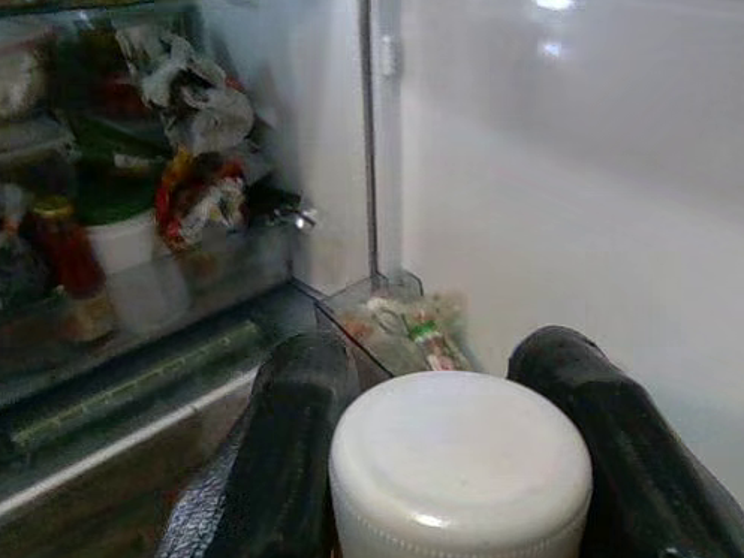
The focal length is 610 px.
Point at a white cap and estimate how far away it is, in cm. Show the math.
Pixel: (461, 483)
Endpoints: (334, 503), (587, 503)
Size in pixels = 587 - 334 = 253 px
Actual size ≈ 2.6 cm
Depth = focal length · actual size / size in pixels = 610 · 2.6 / 253 = 6.3 cm
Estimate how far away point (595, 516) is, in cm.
6.6
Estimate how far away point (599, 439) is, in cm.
6.8
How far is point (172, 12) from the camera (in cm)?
69.3
